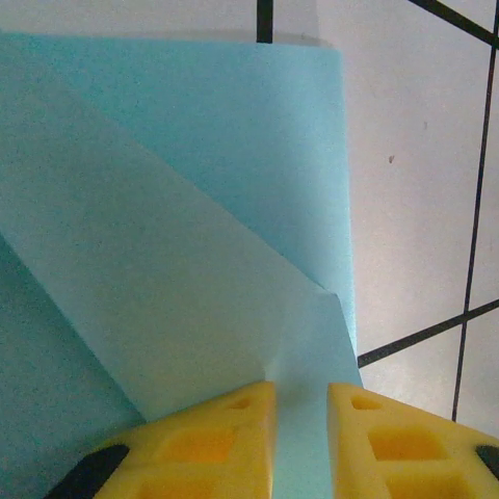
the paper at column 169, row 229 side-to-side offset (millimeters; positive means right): -23
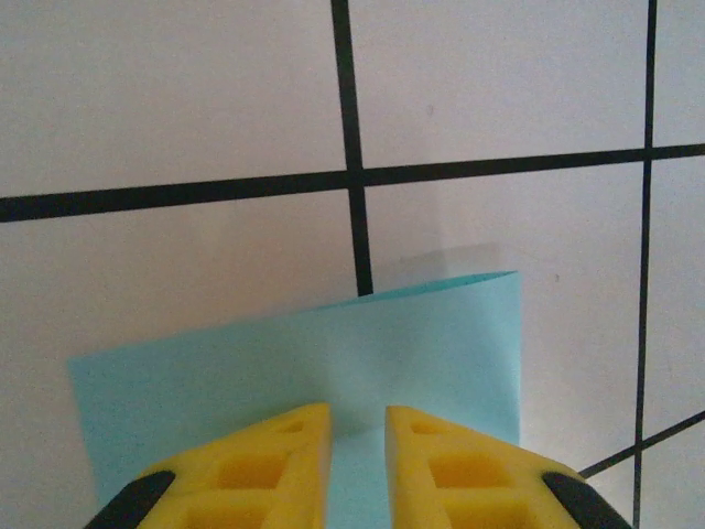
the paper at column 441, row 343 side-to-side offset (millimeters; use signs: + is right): 21
